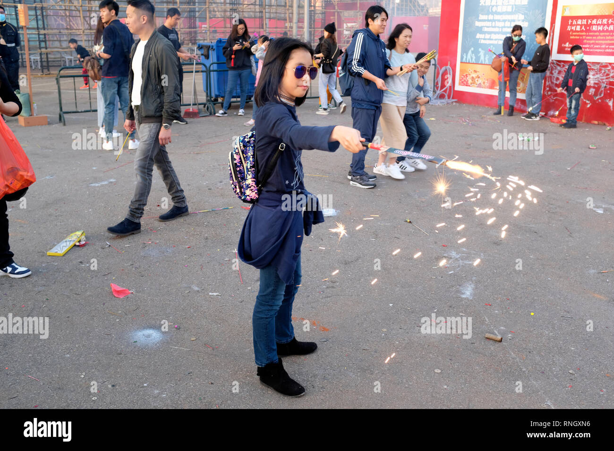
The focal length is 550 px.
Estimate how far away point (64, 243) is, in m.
5.08
